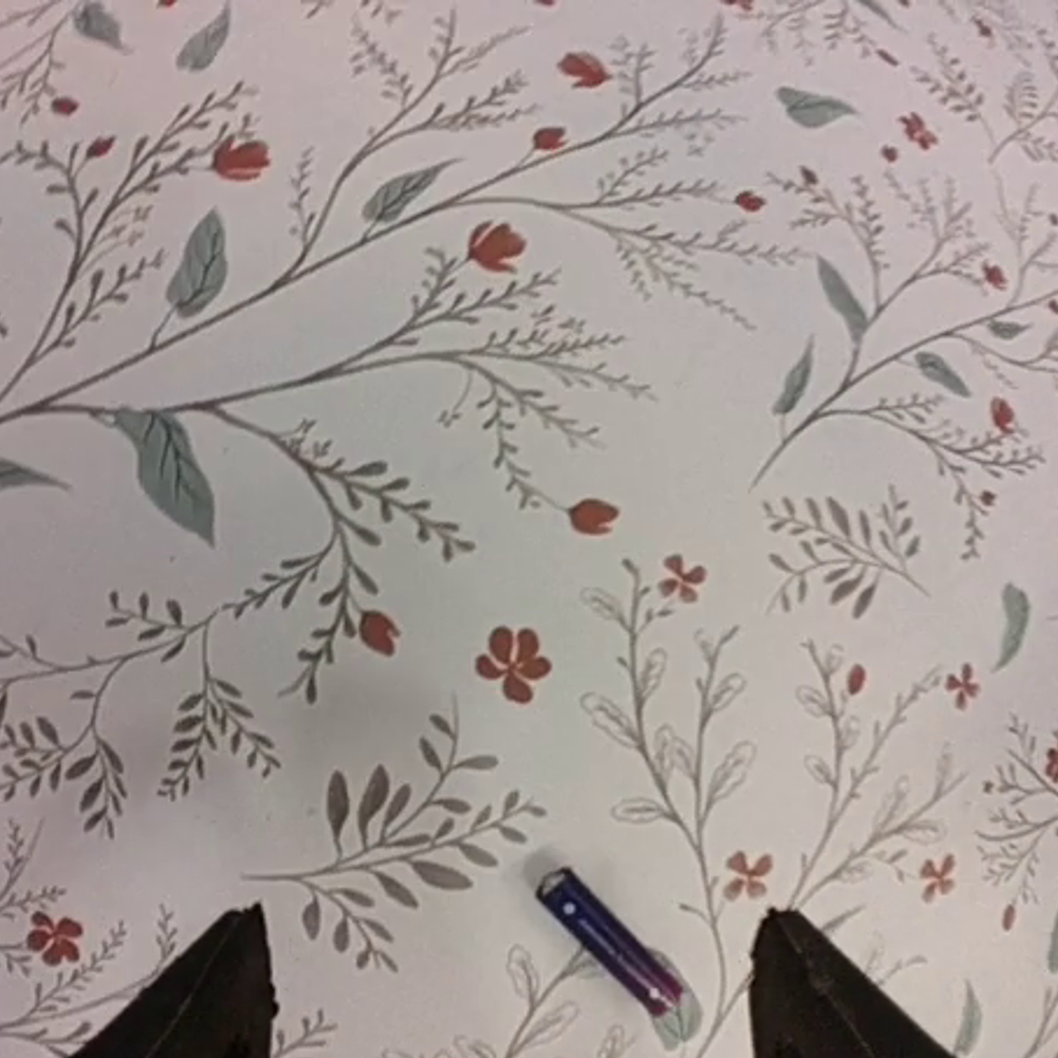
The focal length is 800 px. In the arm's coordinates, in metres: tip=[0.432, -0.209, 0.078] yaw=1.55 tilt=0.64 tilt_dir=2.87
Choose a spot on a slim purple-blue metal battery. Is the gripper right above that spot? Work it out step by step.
Slim purple-blue metal battery: pixel (565, 896)
Going straight down, the gripper lands at: (449, 839)
Offset right in the picture ≈ 0.024 m
Offset up in the picture ≈ -0.012 m
Picture right, in the arm's axes = (cos(yaw), sin(yaw)) = (cos(1.55), sin(1.55)) = (0.021, 1.000)
Picture up, in the arm's axes = (-sin(yaw), cos(yaw)) = (-1.000, 0.021)
Move = offset right × picture right + offset up × picture up = 0.024 × (0.021, 1.000) + (-0.012) × (-1.000, 0.021) = (0.013, 0.024) m
Target = tip + move = (0.432, -0.209) + (0.013, 0.024) = (0.445, -0.185) m
Distance to move = √(0.013² + 0.024²) = 0.027 m
Lined up (within 0.02 m)? 0.027 ≥ 0.02, so no
